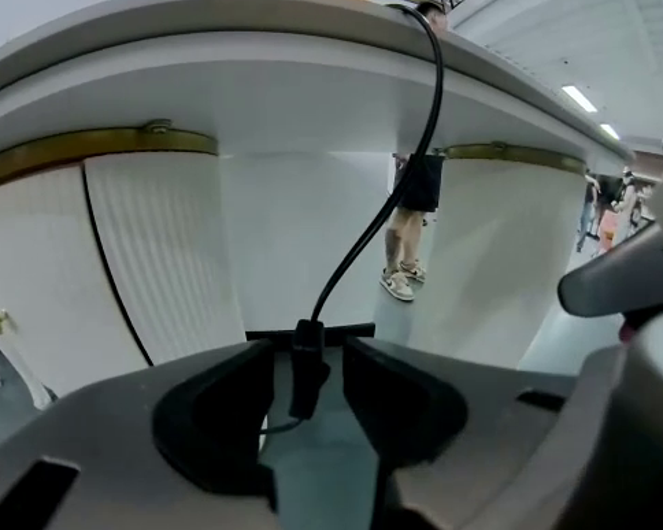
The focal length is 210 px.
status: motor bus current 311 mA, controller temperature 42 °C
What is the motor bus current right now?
It's 311 mA.
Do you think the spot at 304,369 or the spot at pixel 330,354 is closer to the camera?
That's the spot at 304,369.
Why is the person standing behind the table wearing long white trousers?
They're actually wearing dark shorts, with their lower legs bare.
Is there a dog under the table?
No, there's no dog there.
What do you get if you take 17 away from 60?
Taking 17 away from 60 leaves 43.
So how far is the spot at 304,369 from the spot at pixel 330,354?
Roughly 76.8 centimeters in a straight line.
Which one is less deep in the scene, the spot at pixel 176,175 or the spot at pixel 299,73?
Looks like the spot at pixel 299,73.
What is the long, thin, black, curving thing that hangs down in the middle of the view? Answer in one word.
Cable
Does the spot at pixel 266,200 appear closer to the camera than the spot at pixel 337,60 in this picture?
no
